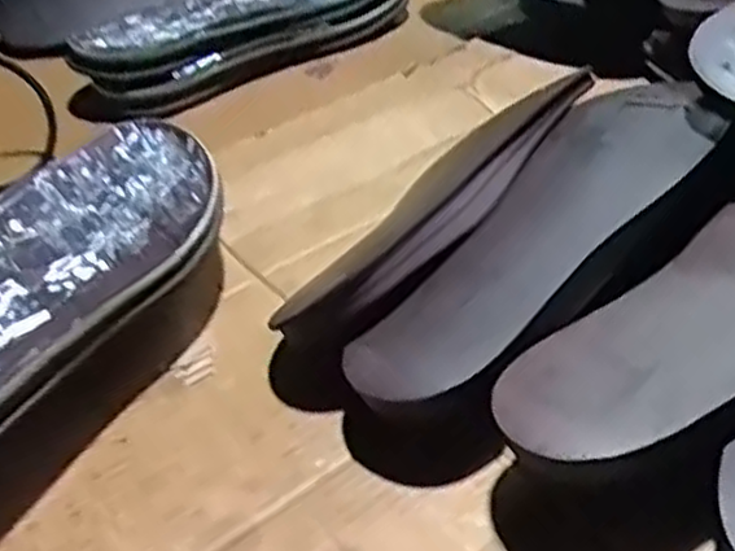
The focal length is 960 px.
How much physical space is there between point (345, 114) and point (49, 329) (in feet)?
0.988

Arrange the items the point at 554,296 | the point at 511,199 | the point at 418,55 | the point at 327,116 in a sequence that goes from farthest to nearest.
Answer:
the point at 418,55 > the point at 327,116 > the point at 511,199 > the point at 554,296

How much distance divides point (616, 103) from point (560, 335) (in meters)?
0.189

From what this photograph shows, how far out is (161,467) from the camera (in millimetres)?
449

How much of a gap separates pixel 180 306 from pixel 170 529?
0.429ft

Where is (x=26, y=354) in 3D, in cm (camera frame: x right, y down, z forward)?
(-14.9, 3.5, 43.0)

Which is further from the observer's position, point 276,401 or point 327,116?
point 327,116

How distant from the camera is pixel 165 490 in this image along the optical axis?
0.435 m

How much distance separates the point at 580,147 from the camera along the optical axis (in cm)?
52.9

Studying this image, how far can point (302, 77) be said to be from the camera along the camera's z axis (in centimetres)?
73.8

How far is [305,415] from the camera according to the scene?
464 mm

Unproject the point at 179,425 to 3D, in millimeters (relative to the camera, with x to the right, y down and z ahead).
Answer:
(-92, 74, 474)

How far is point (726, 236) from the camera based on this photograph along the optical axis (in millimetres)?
471

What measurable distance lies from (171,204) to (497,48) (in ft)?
1.056

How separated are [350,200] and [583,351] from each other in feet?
0.876

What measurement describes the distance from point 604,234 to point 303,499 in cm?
19.3

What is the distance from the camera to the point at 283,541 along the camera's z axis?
40.9 cm

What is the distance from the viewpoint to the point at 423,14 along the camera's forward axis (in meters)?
0.804

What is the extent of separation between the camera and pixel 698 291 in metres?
0.440

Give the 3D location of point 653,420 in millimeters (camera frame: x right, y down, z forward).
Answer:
(112, 57, 365)

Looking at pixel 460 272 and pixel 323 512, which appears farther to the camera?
pixel 460 272

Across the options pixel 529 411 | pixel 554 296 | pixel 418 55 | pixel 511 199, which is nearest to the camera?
pixel 529 411

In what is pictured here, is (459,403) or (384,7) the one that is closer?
(459,403)
